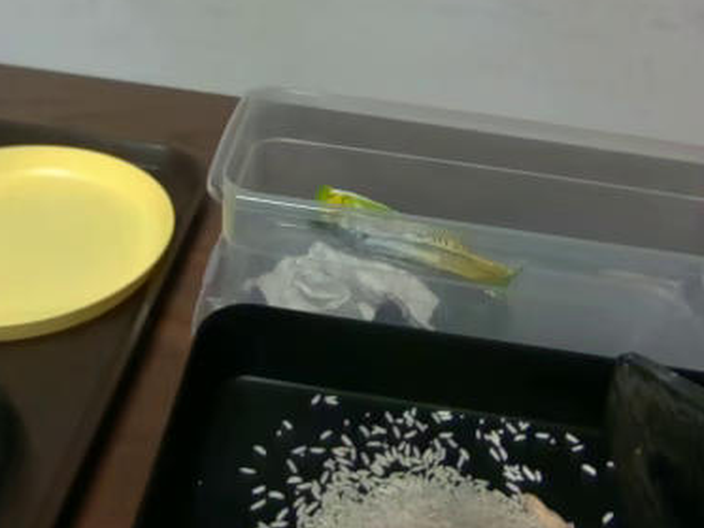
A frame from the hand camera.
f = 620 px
Relative to the hand, does the yellow plate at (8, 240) fall on the left or right? Answer in a sentence.
With respect to the fingers, the yellow plate is located on the left.
Estimate how much forward motion is left before the fingertips come level with the yellow plate. Answer in a sentence.
The along-axis distance from the fingertips to the yellow plate works out to 25.4 cm.
